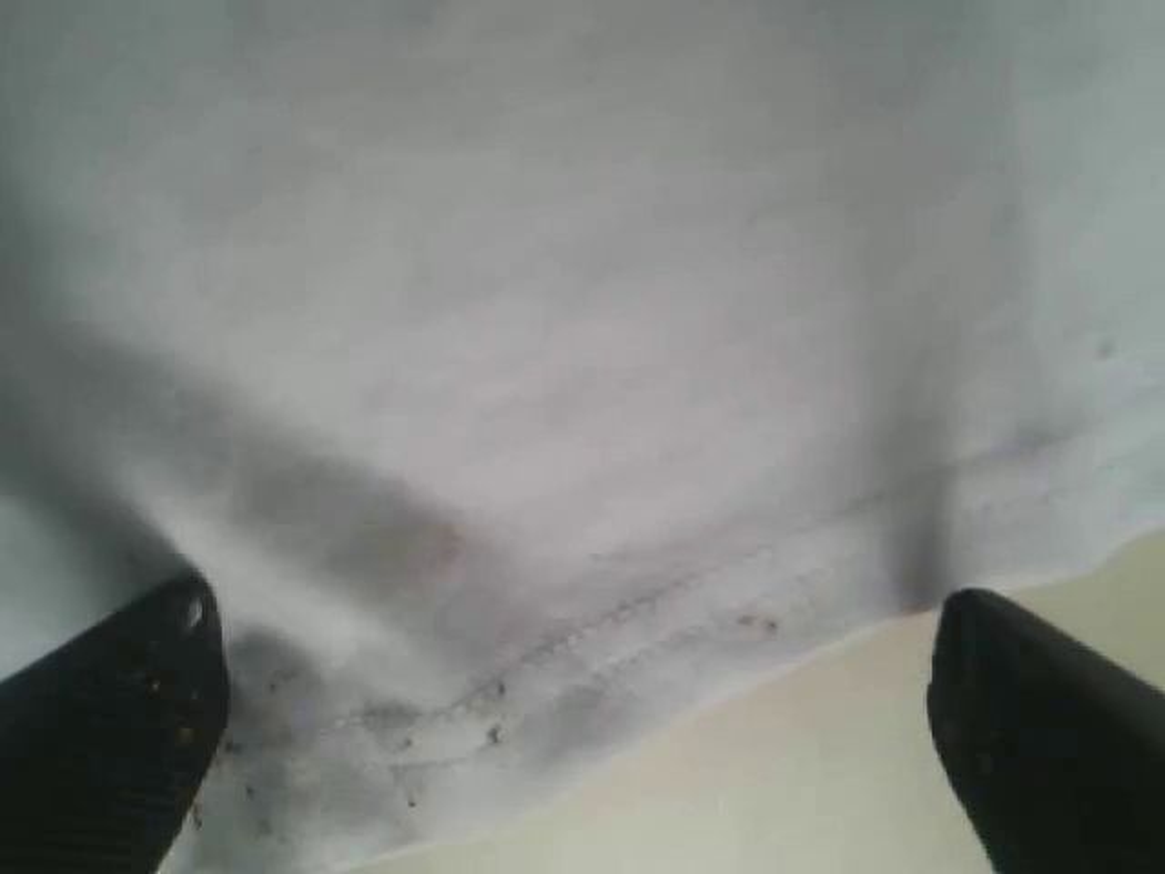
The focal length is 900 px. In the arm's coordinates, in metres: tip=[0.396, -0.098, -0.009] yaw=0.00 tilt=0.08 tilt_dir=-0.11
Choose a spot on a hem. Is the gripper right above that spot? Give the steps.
Hem: at (601, 638)
Spot straight below the gripper: (567, 578)
Offset right in the picture ≈ 0.006 m
Offset up in the picture ≈ -0.010 m
Picture right, in the arm's axes = (cos(yaw), sin(yaw)) = (cos(0.00), sin(0.00)) = (1.000, 0.000)
Picture up, in the arm's axes = (-sin(yaw), cos(yaw)) = (0.000, 1.000)
Move = offset right × picture right + offset up × picture up = 0.006 × (1.000, 0.000) + (-0.010) × (0.000, 1.000) = (0.006, -0.010) m
Target = tip + move = (0.396, -0.098) + (0.006, -0.010) = (0.402, -0.108) m
Distance to move = √(0.006² + (-0.010)²) = 0.012 m
Lined up (within 0.02 m)? 0.012 < 0.02, so yes
